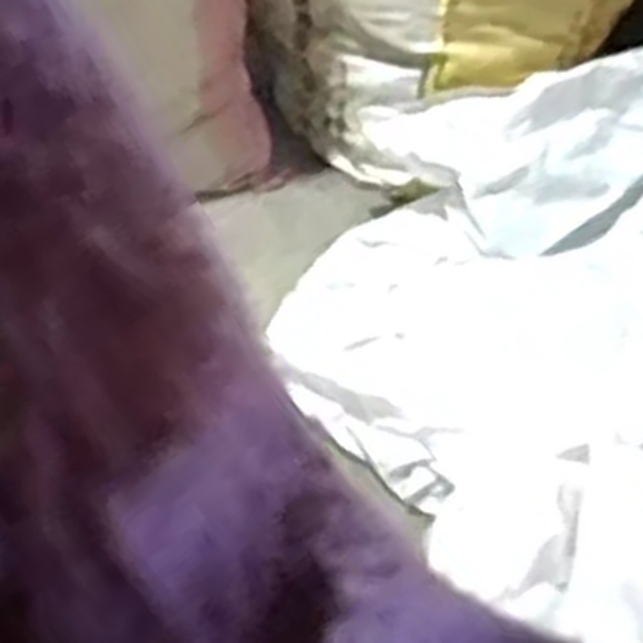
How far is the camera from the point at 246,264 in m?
1.496

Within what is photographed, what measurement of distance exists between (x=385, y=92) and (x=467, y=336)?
0.309 m

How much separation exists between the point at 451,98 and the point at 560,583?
57.8 centimetres

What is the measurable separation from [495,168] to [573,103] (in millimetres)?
118

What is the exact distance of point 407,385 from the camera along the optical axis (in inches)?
52.23

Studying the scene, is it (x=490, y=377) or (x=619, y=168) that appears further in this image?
(x=619, y=168)

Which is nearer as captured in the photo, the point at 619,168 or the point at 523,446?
the point at 523,446

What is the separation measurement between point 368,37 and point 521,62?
0.172 metres

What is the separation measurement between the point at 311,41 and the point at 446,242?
0.279 m

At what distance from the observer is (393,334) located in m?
1.357

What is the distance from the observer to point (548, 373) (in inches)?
52.17

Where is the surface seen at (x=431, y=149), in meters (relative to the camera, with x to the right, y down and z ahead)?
(0.112, -0.176, 1.420)

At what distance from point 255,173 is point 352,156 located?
11.3 centimetres

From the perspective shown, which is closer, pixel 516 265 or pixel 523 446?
pixel 523 446

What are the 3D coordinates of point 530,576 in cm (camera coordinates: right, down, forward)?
(17.2, 21.0, 110.6)

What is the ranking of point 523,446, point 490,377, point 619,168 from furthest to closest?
point 619,168, point 490,377, point 523,446

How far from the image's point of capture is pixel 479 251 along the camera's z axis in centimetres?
144.3

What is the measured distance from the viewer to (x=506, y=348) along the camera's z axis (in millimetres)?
1370

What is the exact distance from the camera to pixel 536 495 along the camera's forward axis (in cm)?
112.3

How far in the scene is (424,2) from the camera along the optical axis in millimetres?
1454

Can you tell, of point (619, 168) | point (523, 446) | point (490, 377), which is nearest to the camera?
point (523, 446)

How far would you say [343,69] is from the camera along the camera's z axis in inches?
59.91

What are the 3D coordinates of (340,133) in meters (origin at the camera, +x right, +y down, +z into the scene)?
(0.019, -0.212, 1.552)
